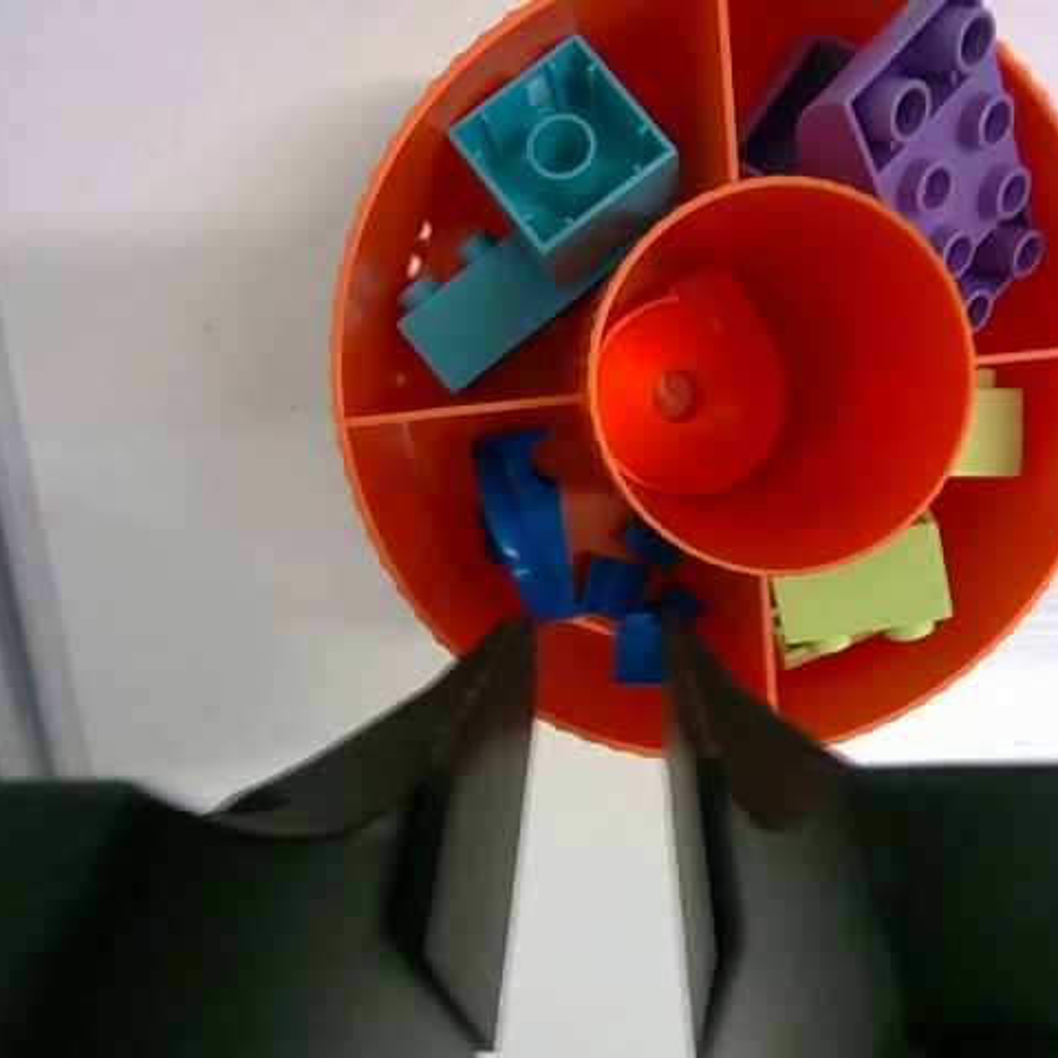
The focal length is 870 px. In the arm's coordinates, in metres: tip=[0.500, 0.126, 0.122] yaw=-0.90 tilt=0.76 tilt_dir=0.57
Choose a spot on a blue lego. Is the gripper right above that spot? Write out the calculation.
Blue lego: pixel (521, 501)
Where the gripper would land: (580, 570)
Offset right in the image ≈ -0.014 m
Offset up in the image ≈ 0.019 m
Image right, in the arm's axes = (cos(yaw), sin(yaw)) = (cos(-0.90), sin(-0.90)) = (0.622, -0.783)
Image up, in the arm's axes = (-sin(yaw), cos(yaw)) = (0.783, 0.622)
Move = offset right × image right + offset up × image up = -0.014 × (0.622, -0.783) + 0.019 × (0.783, 0.622) = (0.006, 0.023) m
New position = tip + move = (0.500, 0.126) + (0.006, 0.023) = (0.506, 0.149) m
Distance to move = √(0.006² + 0.023²) = 0.024 m
Lined up (within 0.02 m)? 0.024 ≥ 0.02, so no
